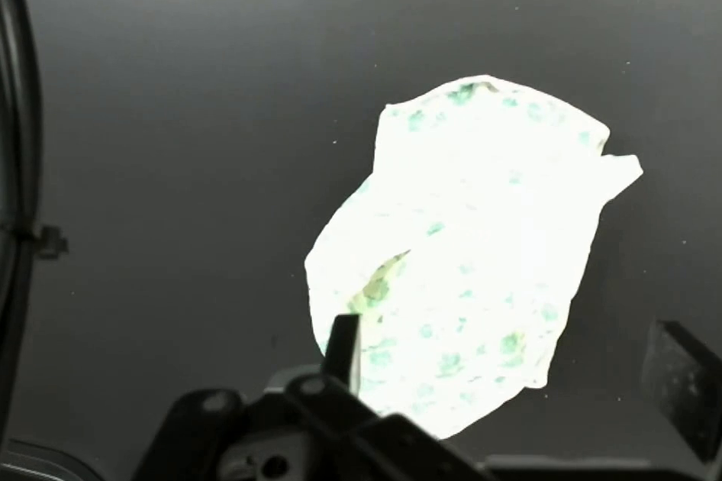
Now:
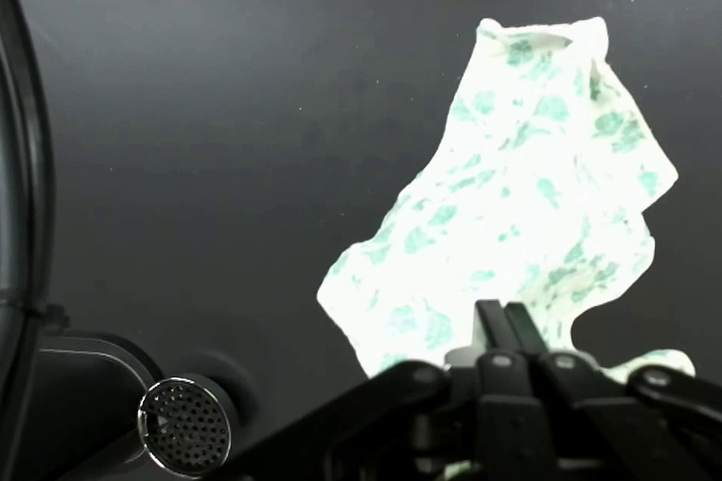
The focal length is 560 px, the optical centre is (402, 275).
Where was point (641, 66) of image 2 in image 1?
[680, 312]
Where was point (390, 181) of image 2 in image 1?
hidden
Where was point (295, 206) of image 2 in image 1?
[279, 373]
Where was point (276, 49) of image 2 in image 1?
[273, 209]
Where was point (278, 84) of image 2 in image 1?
[272, 246]
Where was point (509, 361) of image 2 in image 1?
on the gripper
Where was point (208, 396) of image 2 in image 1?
out of view
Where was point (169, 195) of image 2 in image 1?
[139, 333]
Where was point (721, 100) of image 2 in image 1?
out of view
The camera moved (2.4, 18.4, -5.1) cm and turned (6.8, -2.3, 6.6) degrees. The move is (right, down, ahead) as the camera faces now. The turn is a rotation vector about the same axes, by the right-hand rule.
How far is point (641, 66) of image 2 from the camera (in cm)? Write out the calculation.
In image 1: (680, 312)
Lens distortion: small
Without the rotation = (680, 312) rotated by (-6.8, 2.3, -6.6) degrees = (718, 346)
Parallax in y = 346 - 66 = 280 px
Pixels from centre = 346 - 275 = 71 px
Depth = (focal length * move down - pixels from centre * move ahead) / parallax = (560 * 18.4 - 71 * (-5.1)) / 280 = (10304 - (-362.1)) / 280 = 10666.1 / 280 = 38.1 cm
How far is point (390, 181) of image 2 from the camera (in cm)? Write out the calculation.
In image 1: hidden, so can't triangulate
Estimated depth ≈ 43.1 cm
